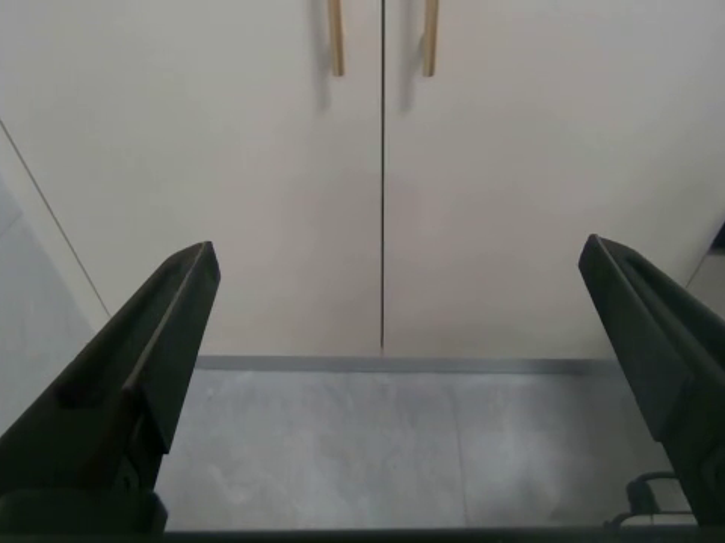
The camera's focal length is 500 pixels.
distance from the cabinet doors @ (384, 166) to the spot at pixel (506, 398) is roughly 48.9 cm
Between the spot at pixel (481, 453) and the cabinet doors @ (384, 166), the one closer to the camera is the cabinet doors @ (384, 166).
The range from the camera to the spot at pixel (529, 192) is 54.0 cm.
The camera is separated from the spot at pixel (323, 230) by 59.1 cm.
The camera's distance to the spot at pixel (47, 62) comes out to 46.4 cm.
